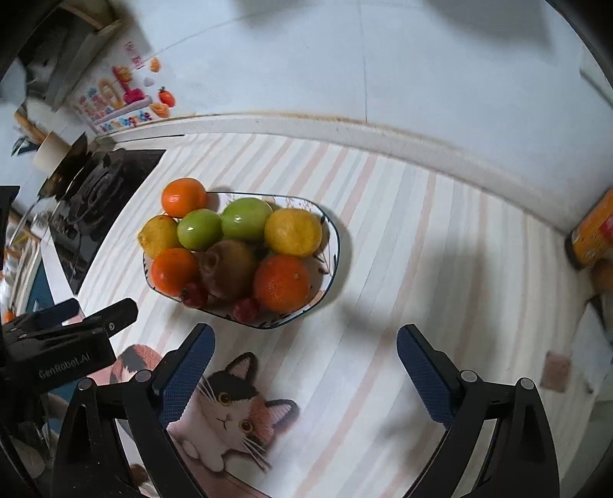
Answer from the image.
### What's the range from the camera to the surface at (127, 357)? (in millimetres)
257

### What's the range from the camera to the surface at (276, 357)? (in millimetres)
232

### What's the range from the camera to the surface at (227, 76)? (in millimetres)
296

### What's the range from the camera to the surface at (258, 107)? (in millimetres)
349

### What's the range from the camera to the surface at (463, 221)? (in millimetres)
259

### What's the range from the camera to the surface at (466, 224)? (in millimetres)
256

